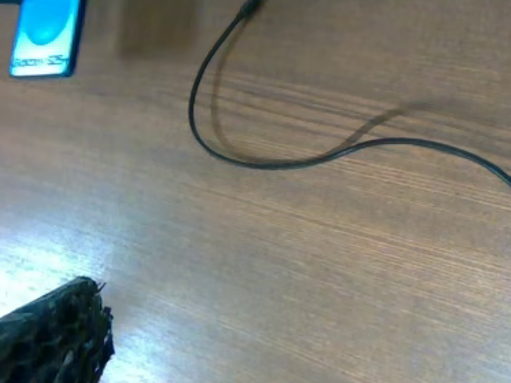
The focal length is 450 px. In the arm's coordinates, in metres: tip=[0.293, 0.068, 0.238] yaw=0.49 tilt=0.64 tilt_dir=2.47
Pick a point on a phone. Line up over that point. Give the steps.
Phone: at (52, 11)
Where the gripper would land: (415, 238)
Error right in the image ≈ -0.291 m
Error up in the image ≈ 0.185 m
Image right, in the arm's axes = (cos(yaw), sin(yaw)) = (cos(0.49), sin(0.49)) = (0.882, 0.471)
Image up, in the arm's axes = (-sin(yaw), cos(yaw)) = (-0.471, 0.882)
Move = error right * image right + error up * image up = -0.291 * (0.882, 0.471) + 0.185 * (-0.471, 0.882) = (-0.344, 0.026) m
New position = tip + move = (0.293, 0.068) + (-0.344, 0.026) = (-0.051, 0.094) m
Distance to move = sqrt((-0.344)^2 + 0.026^2) = 0.345 m
Lined up already (within 0.02 m)? 0.345 >= 0.02, so no
